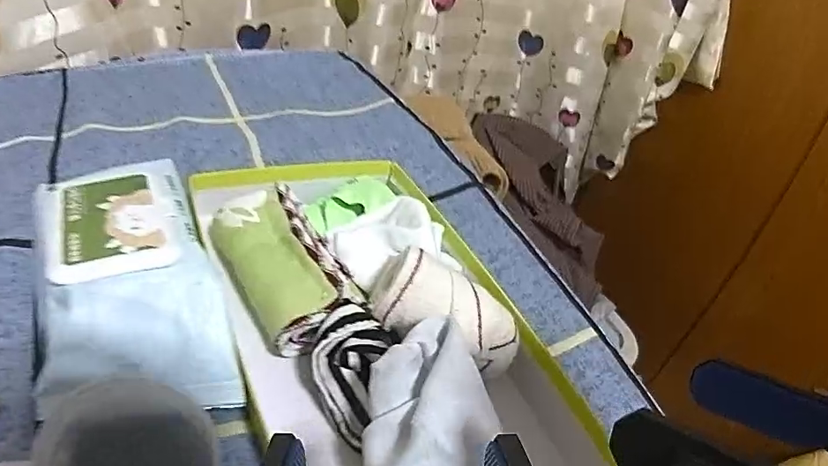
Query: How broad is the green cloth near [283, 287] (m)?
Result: 0.042 m
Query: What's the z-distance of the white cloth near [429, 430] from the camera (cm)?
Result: 21.1 cm
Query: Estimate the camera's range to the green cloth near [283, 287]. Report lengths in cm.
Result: 27.9 cm
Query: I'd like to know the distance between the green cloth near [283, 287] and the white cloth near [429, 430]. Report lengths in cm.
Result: 11.5 cm
